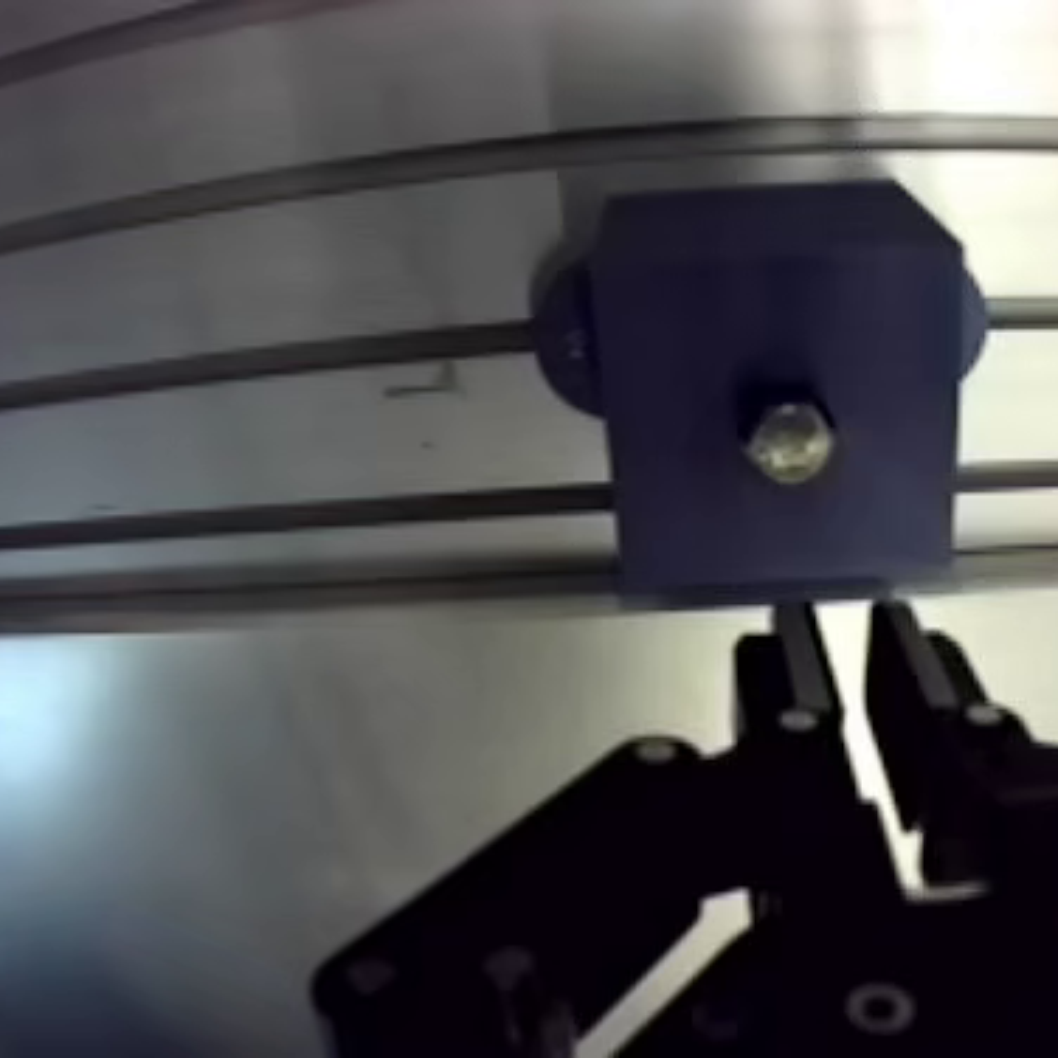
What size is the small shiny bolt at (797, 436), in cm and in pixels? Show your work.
Real size ≈ 1.6 cm
Edge pixels: (762, 472), (820, 415)
Apparent size = √((820 − 762)² + (472 − 415)²) = 81 px
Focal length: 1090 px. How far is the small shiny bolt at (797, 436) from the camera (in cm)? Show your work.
Distance = focal length × real size / apparent size = 1090 × 1.6 / 81 = 21.5 cm
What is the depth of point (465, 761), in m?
0.345
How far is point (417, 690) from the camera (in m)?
0.331
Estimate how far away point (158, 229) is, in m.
0.270
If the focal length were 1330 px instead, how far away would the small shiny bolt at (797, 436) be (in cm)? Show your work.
Distance = focal length × real size / apparent size = 1330 × 1.6 / 81 = 26.3 cm
